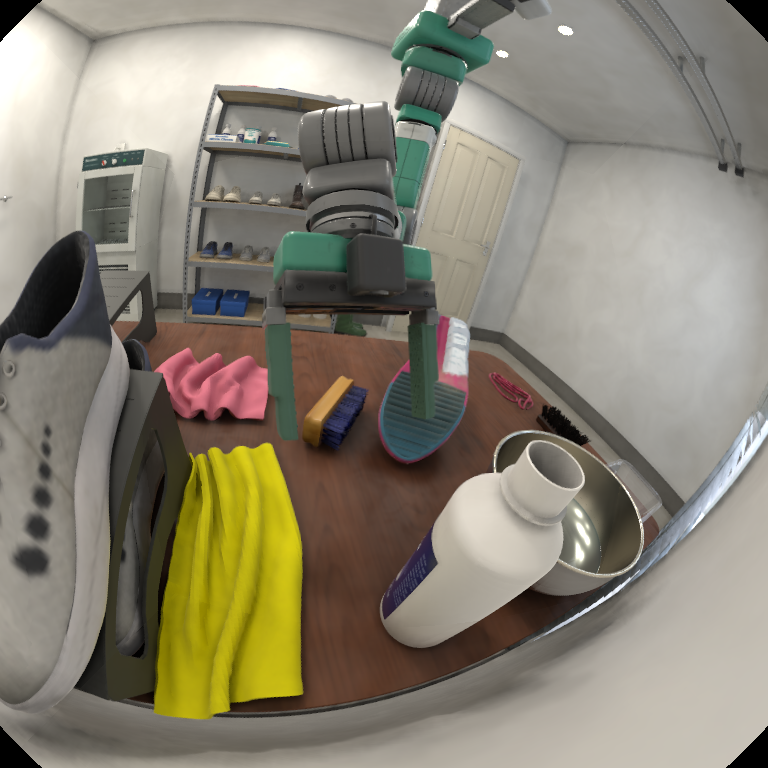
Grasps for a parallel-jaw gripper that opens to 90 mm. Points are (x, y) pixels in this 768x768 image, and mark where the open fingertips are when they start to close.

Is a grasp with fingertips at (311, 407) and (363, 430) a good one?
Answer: Yes

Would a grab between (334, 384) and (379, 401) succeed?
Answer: No

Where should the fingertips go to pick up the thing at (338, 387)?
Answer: [[303, 408], [365, 438]]

